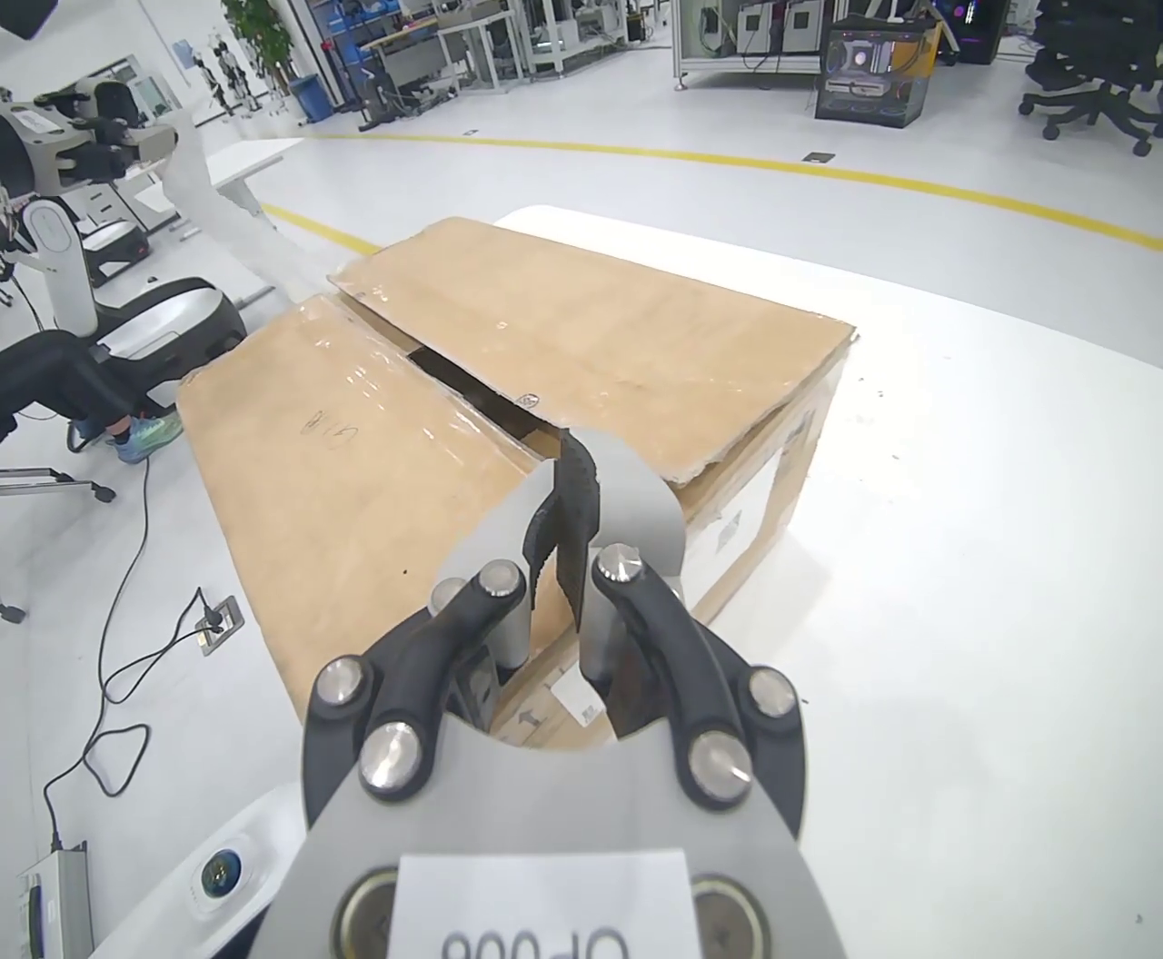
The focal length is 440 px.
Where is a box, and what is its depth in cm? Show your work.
Location: (385, 410)
Endpoints: (214, 504), (843, 358)
Size in the image = sqrt((843 - 214)^2 + (504 - 358)^2) = 646 px
Real size ≈ 27.2 cm
Depth = focal length * real size / size in the image = 440 * 27.2 / 646 = 18.5 cm
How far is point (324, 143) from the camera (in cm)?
423.6
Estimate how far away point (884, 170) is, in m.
1.767
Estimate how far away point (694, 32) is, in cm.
268.0
